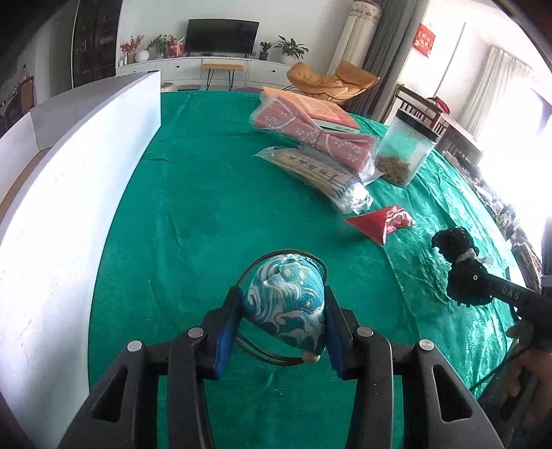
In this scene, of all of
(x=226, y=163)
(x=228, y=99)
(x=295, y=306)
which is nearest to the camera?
(x=295, y=306)

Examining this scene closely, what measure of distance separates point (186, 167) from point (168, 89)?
245.7cm

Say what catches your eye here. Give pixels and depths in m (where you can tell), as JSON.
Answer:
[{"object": "green tablecloth", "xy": [193, 214], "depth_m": 0.182}, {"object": "orange book", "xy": [324, 111], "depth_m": 0.398}, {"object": "blue-and-white embroidered fabric pouch", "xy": [285, 299], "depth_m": 0.088}, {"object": "clear black-lidded jar", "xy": [407, 149]}, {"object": "white foam board", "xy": [79, 193]}, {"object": "red packet", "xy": [380, 221], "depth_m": 0.188}]

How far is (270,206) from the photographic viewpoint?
0.690 ft

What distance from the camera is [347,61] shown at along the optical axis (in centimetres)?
172.1

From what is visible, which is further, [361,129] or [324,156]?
[361,129]

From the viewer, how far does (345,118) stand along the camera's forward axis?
0.401 metres

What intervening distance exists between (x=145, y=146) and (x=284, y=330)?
28.1cm

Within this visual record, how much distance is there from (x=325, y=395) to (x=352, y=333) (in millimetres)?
80

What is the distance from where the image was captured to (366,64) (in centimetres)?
179.2

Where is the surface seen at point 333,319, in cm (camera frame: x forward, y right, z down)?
(8.6, 2.3, 3.5)

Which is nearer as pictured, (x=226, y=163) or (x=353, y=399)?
(x=353, y=399)

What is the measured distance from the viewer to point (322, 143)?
10.00 inches

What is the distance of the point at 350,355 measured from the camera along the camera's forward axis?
2.60 inches

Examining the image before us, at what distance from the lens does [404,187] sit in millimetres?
318

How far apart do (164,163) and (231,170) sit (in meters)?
0.084

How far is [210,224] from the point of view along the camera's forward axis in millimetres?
180

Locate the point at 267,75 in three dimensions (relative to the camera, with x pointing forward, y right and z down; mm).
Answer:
(2048, -141, -1971)
